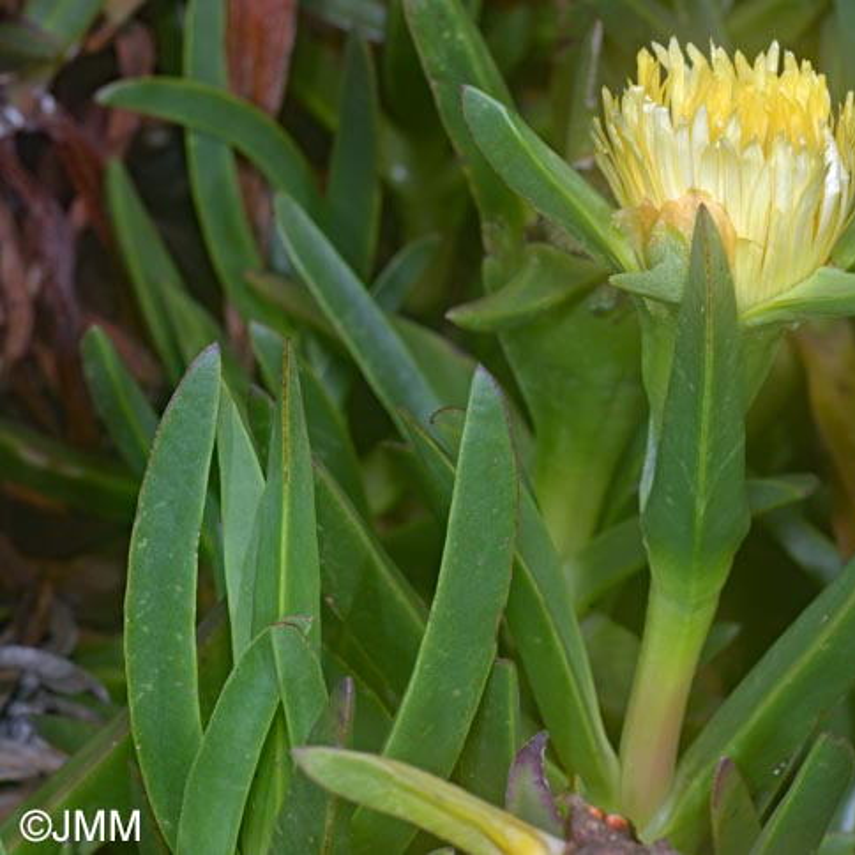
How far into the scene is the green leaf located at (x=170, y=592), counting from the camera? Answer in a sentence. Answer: The camera is 39.8 cm from the green leaf located at (x=170, y=592).
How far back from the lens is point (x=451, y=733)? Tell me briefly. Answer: About 39.6 cm.
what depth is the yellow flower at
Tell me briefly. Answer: Estimated at 38.2 cm.
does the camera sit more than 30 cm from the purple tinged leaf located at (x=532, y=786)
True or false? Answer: True
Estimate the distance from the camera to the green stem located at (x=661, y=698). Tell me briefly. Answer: About 42.4 cm.
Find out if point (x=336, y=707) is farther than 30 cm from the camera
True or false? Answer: True
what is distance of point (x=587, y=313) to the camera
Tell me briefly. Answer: It's 47.5 cm away.
